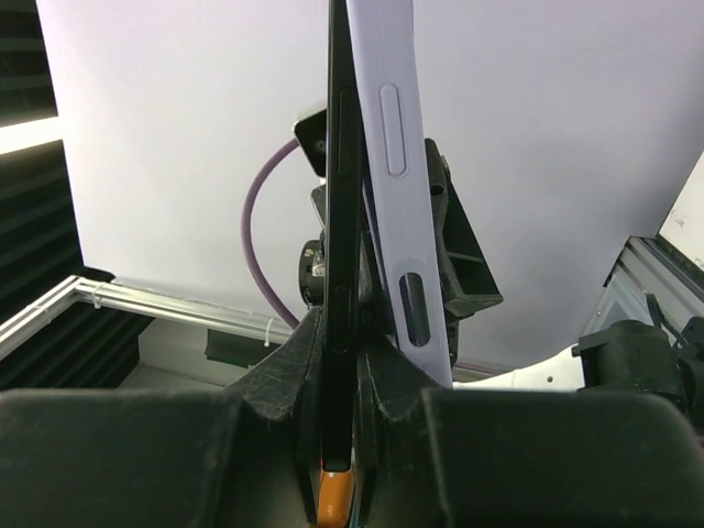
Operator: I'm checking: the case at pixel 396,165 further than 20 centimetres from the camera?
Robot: No
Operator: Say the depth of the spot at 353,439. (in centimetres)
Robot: The spot at 353,439 sits about 10.4 centimetres away.
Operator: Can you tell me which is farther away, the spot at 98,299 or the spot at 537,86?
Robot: The spot at 98,299 is deeper.
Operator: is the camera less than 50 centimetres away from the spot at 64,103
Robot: No
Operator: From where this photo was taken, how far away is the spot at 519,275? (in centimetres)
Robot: It's roughly 70.0 centimetres from the lens.
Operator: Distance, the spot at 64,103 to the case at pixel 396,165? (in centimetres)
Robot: Around 76.0 centimetres, point to point.
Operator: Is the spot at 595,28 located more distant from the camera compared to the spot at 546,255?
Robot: No
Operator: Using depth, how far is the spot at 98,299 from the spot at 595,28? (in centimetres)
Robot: Just about 89.5 centimetres.
